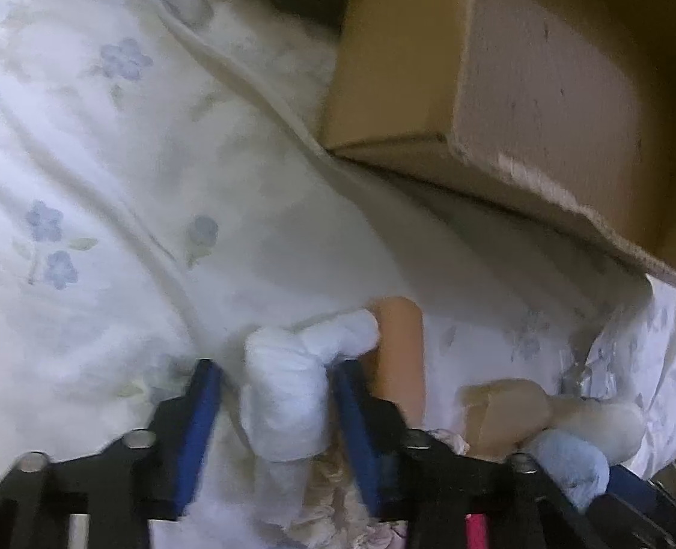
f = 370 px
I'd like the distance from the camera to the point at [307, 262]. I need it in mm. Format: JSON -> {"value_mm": 132}
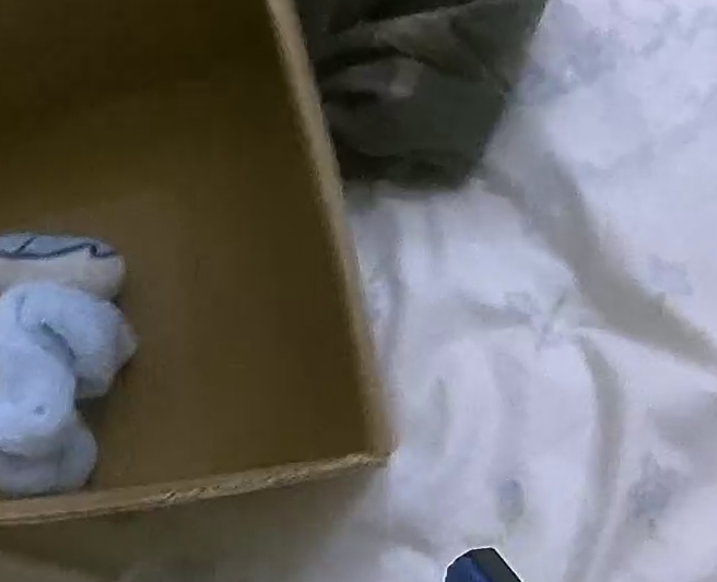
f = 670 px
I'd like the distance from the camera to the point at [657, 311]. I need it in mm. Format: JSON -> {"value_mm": 245}
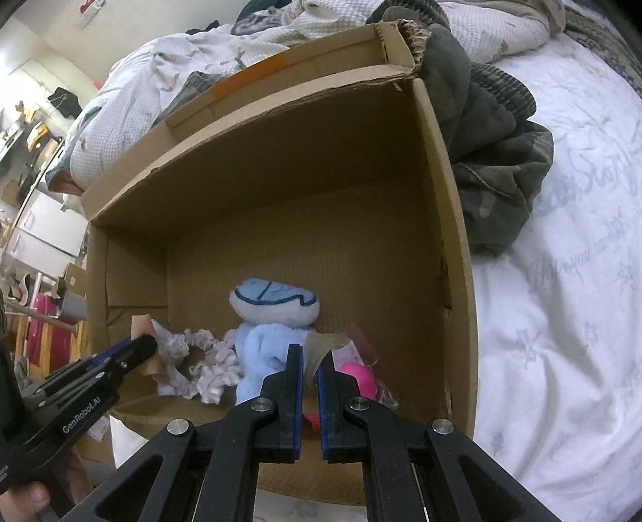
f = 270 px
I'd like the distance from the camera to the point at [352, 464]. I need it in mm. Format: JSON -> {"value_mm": 110}
